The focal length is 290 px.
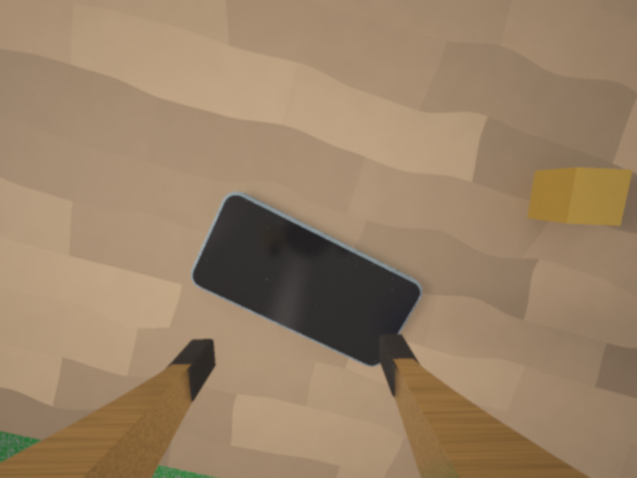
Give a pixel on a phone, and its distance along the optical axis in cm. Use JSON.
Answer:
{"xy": [303, 279], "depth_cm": 19.9}

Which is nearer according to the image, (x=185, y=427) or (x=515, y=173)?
(x=515, y=173)

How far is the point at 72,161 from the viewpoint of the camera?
0.19 meters

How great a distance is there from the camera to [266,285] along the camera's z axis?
200 mm

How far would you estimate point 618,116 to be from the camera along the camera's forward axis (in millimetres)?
191

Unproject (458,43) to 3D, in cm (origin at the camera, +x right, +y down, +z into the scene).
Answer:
(8.8, -12.3, 18.3)

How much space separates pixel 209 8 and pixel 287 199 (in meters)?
0.12

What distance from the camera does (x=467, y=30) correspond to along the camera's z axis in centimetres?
18.2

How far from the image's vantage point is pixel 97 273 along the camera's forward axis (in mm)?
206

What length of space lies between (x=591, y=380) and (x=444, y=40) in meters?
0.27

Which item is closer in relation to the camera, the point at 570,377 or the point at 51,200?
the point at 51,200

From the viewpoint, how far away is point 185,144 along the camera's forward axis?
19.2 centimetres

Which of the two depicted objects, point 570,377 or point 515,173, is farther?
point 570,377

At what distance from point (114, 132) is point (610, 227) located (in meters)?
0.34

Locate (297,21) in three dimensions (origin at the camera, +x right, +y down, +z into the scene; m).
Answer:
(-0.013, -0.134, 0.180)

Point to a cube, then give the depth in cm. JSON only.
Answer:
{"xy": [579, 195], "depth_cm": 16.7}

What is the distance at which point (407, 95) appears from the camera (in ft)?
0.62

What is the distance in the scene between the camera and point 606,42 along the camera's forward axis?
18.3 centimetres

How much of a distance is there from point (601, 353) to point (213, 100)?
333 millimetres
